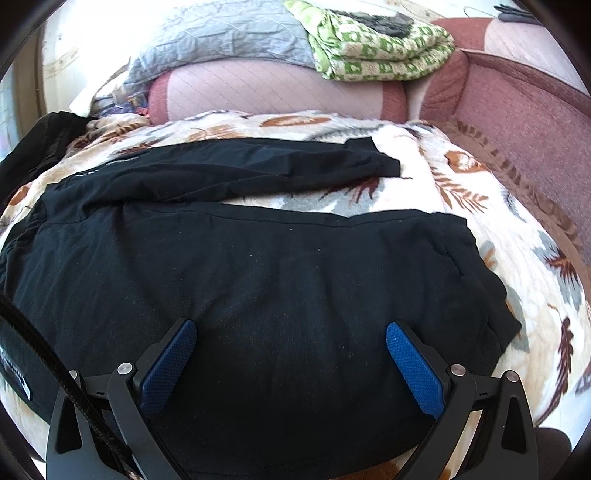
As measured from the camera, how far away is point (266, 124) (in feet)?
1.229

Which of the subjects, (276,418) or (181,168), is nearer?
(276,418)

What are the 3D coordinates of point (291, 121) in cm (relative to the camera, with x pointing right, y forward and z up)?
(-0.2, 40.0, 26.6)

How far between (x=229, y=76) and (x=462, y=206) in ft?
2.033

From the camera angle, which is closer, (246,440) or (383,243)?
(246,440)

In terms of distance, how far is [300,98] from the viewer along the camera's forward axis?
1.665ft

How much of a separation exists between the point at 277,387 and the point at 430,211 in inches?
6.83

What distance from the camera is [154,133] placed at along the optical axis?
396mm

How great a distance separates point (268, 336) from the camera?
10.3cm

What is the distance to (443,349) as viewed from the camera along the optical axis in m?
0.089

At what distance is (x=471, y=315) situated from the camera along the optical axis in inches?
3.72

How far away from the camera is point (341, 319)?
0.353 feet

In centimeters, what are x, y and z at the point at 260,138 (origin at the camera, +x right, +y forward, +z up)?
(-4.6, 29.6, 16.8)

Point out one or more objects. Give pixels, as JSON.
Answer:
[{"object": "folded green-patterned blanket", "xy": [381, 52]}]

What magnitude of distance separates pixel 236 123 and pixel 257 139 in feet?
0.476

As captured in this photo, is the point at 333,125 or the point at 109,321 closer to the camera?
the point at 109,321

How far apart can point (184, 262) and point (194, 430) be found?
0.097m

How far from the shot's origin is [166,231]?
0.494 ft
